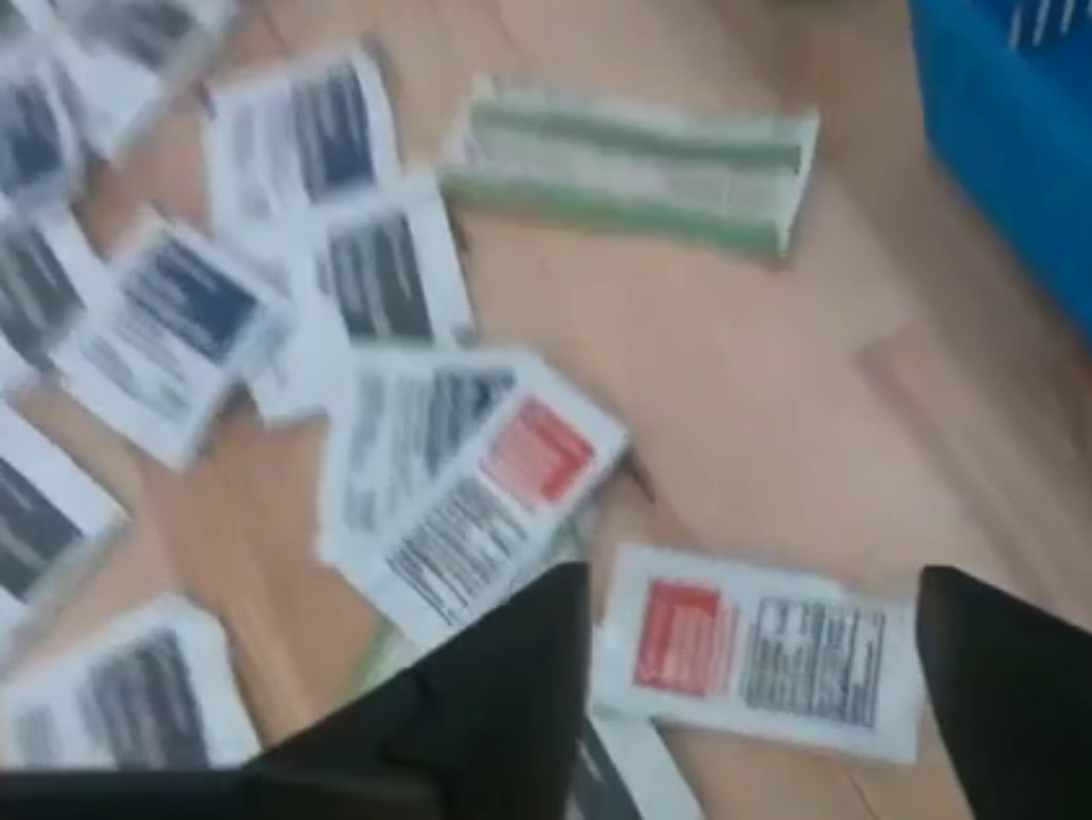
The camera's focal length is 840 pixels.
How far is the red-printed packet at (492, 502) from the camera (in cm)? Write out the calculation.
Physical size ≈ 6.3 cm
Edges: (394, 623), (583, 393)
Apparent size = √((583 - 394)² + (623 - 393)²) = 298 px
Distance = focal length × physical size / apparent size = 840 × 6.3 / 298 = 17.8 cm
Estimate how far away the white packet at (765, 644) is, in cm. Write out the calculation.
Physical size ≈ 3.1 cm
Edges: (749, 733), (778, 573)
Apparent size = √((778 - 749)² + (733 - 573)²) = 163 px
Distance = focal length × physical size / apparent size = 840 × 3.1 / 163 = 16.0 cm
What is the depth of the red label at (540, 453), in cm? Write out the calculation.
Physical size ≈ 1.9 cm
Edges: (510, 490), (566, 422)
Apparent size = √((566 - 510)² + (490 - 422)²) = 88 px
Distance = focal length × physical size / apparent size = 840 × 1.9 / 88 = 18.1 cm
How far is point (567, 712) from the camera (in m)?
0.091
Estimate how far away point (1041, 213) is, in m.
0.156
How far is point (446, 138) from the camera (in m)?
0.208
